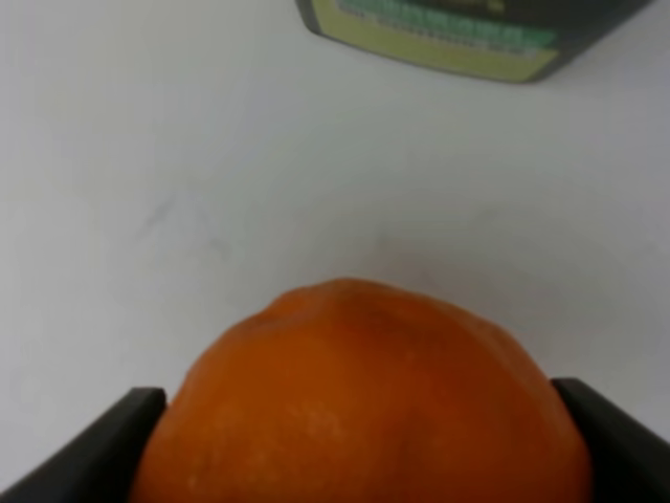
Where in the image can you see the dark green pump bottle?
[471, 26]

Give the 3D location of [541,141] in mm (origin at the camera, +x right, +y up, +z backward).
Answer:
(56, 31, -172)

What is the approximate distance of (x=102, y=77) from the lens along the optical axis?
17.6 cm

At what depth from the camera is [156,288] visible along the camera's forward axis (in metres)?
0.179

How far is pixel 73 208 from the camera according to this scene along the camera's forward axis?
0.179 meters

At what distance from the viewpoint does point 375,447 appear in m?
0.080

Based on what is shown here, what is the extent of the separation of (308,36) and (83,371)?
4.48 inches

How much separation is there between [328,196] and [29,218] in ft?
0.278

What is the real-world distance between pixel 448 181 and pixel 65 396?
12.5 cm

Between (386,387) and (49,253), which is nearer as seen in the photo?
(386,387)

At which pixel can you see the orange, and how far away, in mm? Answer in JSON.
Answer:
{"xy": [361, 403], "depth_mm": 81}

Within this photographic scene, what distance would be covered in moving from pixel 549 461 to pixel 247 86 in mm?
127

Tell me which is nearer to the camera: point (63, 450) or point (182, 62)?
point (63, 450)

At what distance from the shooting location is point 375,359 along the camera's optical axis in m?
0.085

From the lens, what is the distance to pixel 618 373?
0.573 ft

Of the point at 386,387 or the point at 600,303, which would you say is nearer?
the point at 386,387

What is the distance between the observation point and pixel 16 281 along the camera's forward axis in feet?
0.597

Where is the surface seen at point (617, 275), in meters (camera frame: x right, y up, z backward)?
(0.077, -0.005, -0.174)

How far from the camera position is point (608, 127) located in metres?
0.171
